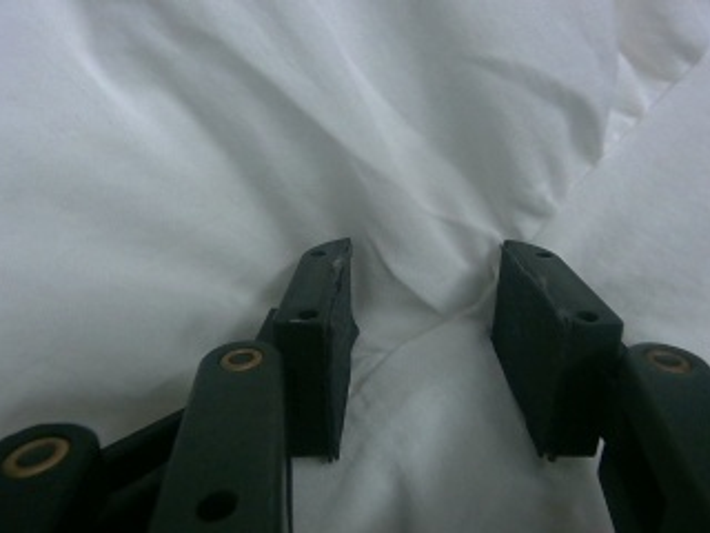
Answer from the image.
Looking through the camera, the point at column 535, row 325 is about 86 millimeters away.
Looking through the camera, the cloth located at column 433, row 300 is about 115 millimeters away.
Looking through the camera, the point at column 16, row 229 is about 100 millimeters away.
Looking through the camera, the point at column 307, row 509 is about 88 millimeters away.
